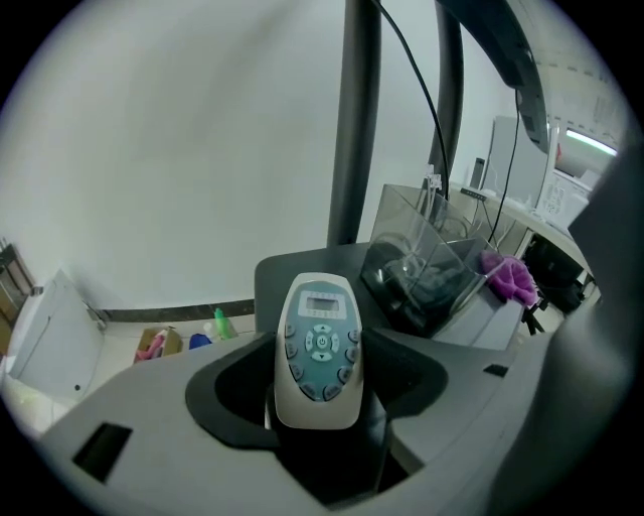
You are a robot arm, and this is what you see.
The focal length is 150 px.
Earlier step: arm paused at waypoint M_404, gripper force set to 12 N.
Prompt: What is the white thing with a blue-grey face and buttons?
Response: A remote control

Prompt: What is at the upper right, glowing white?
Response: It looks like a bright, elongated light.

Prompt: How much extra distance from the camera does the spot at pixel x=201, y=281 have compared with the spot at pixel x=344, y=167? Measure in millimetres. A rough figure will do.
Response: 441

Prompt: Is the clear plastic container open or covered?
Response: Open at the top

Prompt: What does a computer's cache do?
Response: It keeps frequently used data close at hand so it can be accessed faster.

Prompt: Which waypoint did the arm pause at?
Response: M_404

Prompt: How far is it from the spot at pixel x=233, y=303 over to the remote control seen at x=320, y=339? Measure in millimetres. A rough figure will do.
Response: 831

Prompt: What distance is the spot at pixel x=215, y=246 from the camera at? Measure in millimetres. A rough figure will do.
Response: 554

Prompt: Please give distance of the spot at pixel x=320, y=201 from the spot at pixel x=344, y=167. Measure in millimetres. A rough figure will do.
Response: 439

